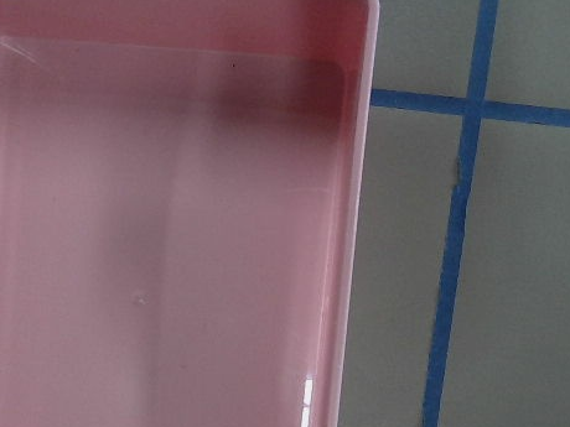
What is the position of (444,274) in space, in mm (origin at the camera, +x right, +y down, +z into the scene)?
(93, 36, 337)

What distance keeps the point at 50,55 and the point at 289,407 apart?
0.853 feet

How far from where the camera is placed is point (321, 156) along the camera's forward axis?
0.339 meters

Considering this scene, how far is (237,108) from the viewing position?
34.2cm

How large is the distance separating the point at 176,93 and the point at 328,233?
12.4 cm

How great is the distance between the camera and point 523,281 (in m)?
0.333

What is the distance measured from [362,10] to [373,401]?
0.222m

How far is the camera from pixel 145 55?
0.347 meters

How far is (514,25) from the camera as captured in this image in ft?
1.085

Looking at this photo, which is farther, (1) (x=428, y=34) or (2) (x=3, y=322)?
(2) (x=3, y=322)

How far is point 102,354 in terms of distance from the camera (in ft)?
1.158

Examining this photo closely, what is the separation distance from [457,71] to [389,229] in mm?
100

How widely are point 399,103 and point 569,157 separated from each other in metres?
0.101

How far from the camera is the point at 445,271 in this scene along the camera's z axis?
33.7cm

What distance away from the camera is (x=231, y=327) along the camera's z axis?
0.346m

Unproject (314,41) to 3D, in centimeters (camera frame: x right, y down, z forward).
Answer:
(1.6, -9.3, 31.1)

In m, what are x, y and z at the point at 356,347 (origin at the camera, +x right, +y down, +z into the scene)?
(0.042, 0.080, 0.342)

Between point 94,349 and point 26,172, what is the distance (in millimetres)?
118

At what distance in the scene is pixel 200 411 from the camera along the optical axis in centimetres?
34.8
